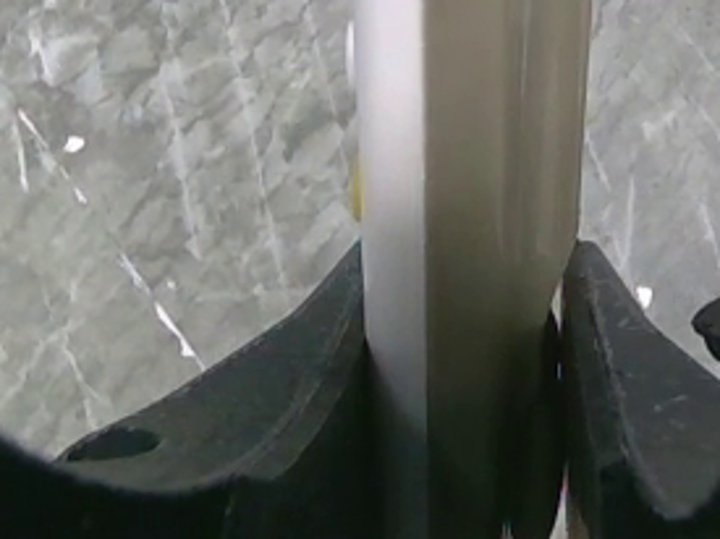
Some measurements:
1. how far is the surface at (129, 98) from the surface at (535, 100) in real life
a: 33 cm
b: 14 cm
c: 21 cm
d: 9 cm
a: 33 cm
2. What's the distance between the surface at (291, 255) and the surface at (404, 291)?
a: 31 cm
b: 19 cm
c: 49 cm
a: 31 cm
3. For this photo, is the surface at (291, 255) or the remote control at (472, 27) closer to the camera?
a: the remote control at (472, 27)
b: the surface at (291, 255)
a: the remote control at (472, 27)
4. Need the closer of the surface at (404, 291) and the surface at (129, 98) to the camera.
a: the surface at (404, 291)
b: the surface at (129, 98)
a: the surface at (404, 291)
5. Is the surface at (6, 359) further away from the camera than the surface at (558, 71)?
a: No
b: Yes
b: Yes
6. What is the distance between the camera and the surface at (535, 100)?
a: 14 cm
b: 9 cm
b: 9 cm
